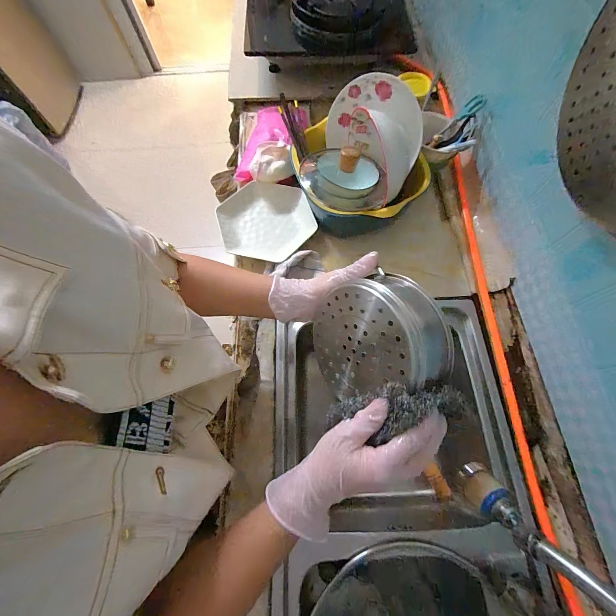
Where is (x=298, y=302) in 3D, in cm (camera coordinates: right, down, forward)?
(-1.2, -0.7, 37.5)

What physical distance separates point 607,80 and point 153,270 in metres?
0.532

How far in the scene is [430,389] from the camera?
10.69 inches

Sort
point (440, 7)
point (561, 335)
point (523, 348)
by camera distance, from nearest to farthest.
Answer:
point (561, 335)
point (523, 348)
point (440, 7)

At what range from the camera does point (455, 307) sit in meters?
0.579

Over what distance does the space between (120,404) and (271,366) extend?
310 millimetres

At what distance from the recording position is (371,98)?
1.814ft

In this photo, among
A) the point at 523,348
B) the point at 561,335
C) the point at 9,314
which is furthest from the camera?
the point at 523,348

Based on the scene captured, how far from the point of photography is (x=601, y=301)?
1.293 ft

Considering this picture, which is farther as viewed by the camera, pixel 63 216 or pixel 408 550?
pixel 408 550

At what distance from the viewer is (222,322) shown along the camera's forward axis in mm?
567

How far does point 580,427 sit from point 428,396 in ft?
1.134

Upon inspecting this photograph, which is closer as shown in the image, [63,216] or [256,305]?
[63,216]

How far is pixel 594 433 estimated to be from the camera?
0.406 meters

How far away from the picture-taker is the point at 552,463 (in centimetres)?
48.7

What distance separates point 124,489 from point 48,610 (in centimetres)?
6.3

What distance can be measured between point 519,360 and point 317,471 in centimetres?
47.3

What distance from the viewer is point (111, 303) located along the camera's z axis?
9.05 inches

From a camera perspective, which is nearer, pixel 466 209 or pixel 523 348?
pixel 523 348

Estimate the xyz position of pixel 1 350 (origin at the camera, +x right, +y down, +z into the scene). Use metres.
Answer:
(-0.160, 0.022, 0.149)

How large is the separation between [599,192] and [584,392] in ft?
0.922

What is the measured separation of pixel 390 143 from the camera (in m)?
0.560

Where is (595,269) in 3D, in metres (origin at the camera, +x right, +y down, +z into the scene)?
(0.397, -0.054, 0.395)
